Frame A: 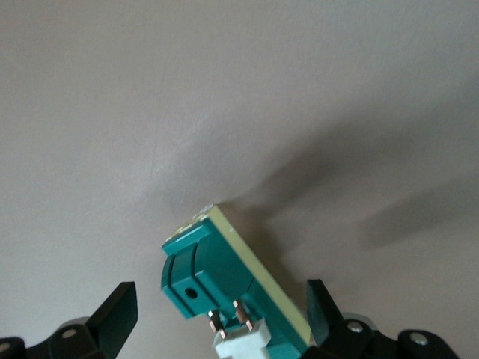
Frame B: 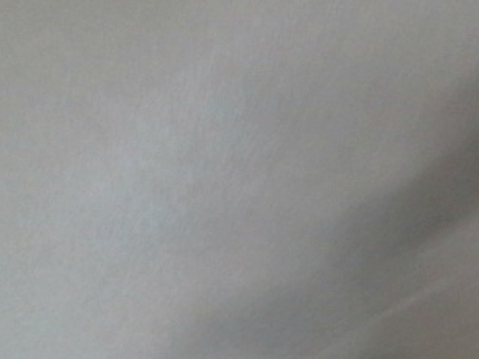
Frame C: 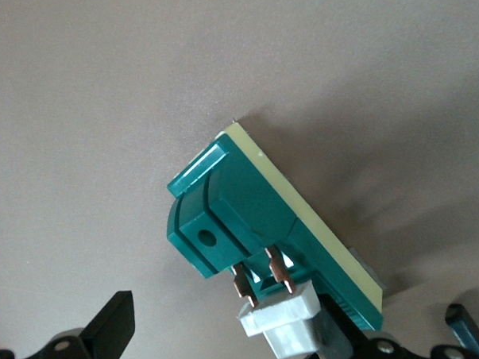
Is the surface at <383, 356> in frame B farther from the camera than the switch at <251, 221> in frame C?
Yes.

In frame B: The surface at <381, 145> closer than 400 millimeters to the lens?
Yes.

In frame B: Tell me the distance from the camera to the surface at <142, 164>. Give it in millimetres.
247

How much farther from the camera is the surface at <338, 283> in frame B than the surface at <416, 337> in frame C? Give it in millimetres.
63

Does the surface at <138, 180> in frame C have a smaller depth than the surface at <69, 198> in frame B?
Yes.

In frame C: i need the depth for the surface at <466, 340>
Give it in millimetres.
148

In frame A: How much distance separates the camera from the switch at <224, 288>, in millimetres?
168

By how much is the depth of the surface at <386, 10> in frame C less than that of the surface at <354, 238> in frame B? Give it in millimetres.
109

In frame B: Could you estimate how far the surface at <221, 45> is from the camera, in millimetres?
216

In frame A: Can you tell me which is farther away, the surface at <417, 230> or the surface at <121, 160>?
surface at <121, 160>

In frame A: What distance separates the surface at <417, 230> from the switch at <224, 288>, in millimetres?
115

